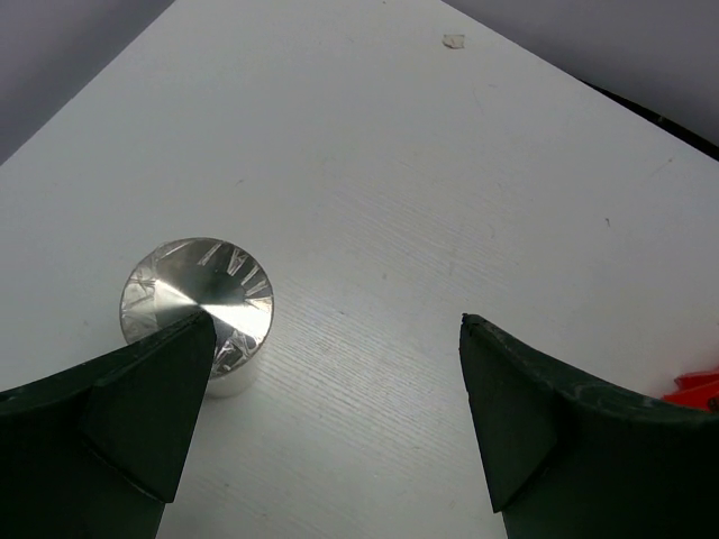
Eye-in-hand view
How far does the spot at pixel x=29, y=417 lie from the point of view of this shot? [centimetres] Format: JSON
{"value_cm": 6.5}

the spot at pixel x=379, y=319 vs the spot at pixel x=210, y=414, which is further away
Format: JSON
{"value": "spot at pixel x=379, y=319"}

Compared with the spot at pixel x=139, y=450, is the spot at pixel x=652, y=195 closer to the camera? Format: JSON
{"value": false}

